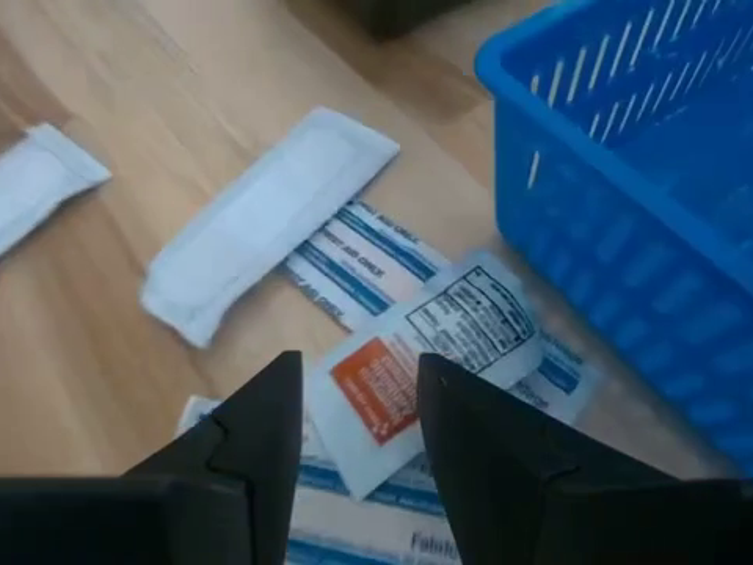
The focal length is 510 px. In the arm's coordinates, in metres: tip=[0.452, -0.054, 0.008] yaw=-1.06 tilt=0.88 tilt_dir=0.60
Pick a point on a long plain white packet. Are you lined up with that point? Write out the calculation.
Long plain white packet: pixel (265, 214)
Where the gripper would land if lowered straight down: (367, 396)
Error right in the picture ≈ -0.027 m
Error up in the picture ≈ 0.058 m
Picture right, in the arm's axes = (cos(yaw), sin(yaw)) = (cos(-1.06), sin(-1.06)) = (0.489, -0.872)
Picture up, in the arm's axes = (-sin(yaw), cos(yaw)) = (0.872, 0.489)
Move = error right × picture right + error up × picture up = -0.027 × (0.489, -0.872) + 0.058 × (0.872, 0.489) = (0.037, 0.052) m
Goal = tip + move = (0.452, -0.054) + (0.037, 0.052) = (0.489, -0.002) m
Length of the move = √(0.037² + 0.052²) = 0.064 m
Lined up (within 0.02 m)? 0.064 ≥ 0.02, so no
